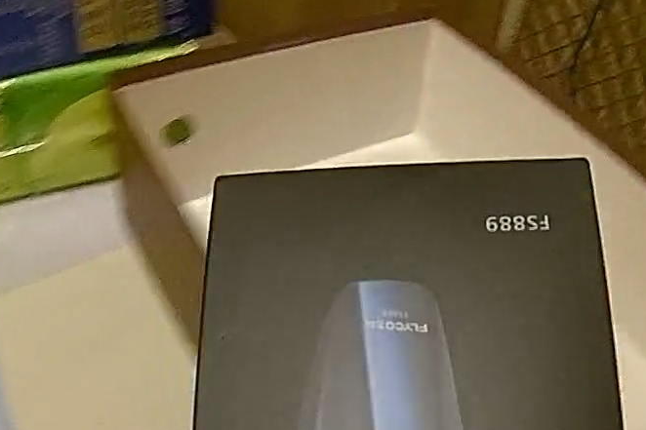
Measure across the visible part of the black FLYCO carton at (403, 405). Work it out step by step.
True size ≈ 7.6 cm
Edges: (195, 405), (619, 405)
Size in the image = 619 - 195 = 424 px
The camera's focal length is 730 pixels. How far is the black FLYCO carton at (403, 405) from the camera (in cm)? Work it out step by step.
Depth = focal length · true size / size in the image = 730 · 7.6 / 424 = 13.1 cm
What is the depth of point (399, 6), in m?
0.877
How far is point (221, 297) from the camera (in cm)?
13.5
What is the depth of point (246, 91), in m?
0.458
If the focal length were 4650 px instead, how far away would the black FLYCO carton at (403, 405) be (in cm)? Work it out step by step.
Depth = focal length · true size / size in the image = 4650 · 7.6 / 424 = 83.3 cm
